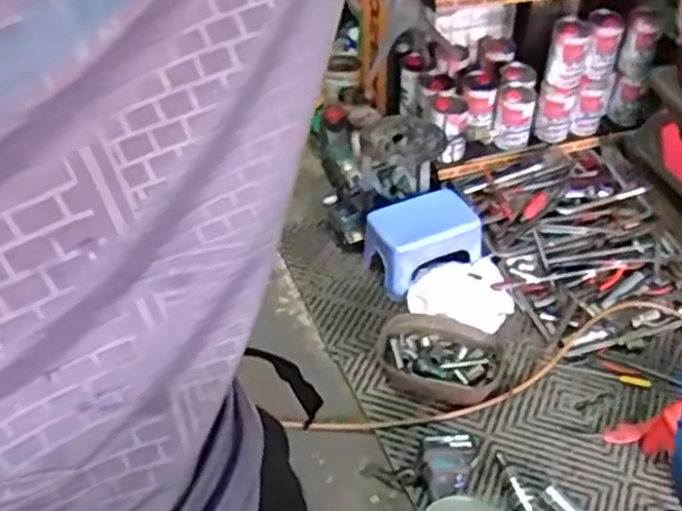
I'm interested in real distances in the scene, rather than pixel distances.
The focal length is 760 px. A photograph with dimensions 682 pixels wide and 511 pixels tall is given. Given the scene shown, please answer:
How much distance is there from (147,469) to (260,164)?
15.0cm

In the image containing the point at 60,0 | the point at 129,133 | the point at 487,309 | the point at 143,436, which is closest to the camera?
the point at 60,0

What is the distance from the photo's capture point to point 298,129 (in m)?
0.295

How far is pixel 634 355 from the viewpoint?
1.609m

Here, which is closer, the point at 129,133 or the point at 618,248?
the point at 129,133

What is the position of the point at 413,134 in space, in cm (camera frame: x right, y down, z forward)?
(19.5, -29.6, 196.9)

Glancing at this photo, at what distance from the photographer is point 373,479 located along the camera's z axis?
1.452 metres

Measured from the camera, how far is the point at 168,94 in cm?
25.5

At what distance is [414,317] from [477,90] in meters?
0.729

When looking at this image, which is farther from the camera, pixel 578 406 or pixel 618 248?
pixel 618 248

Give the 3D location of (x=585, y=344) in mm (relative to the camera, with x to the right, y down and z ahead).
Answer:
(559, 202, 1647)

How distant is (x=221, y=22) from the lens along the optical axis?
251 mm

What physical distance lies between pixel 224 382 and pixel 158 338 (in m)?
0.046

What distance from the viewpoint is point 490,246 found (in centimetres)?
186.3

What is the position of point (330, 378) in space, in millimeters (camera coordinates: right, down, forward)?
(-16, 269, 1621)

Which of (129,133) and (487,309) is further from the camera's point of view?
(487,309)

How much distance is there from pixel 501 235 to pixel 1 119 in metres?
1.756

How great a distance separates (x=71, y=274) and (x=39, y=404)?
7.0 centimetres

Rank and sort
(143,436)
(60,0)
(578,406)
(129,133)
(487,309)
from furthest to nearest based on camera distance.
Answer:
1. (487,309)
2. (578,406)
3. (143,436)
4. (129,133)
5. (60,0)

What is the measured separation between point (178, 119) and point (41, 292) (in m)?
0.072

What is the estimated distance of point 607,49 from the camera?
2.069m

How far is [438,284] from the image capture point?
1774mm

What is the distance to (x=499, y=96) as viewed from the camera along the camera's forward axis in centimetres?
206.1
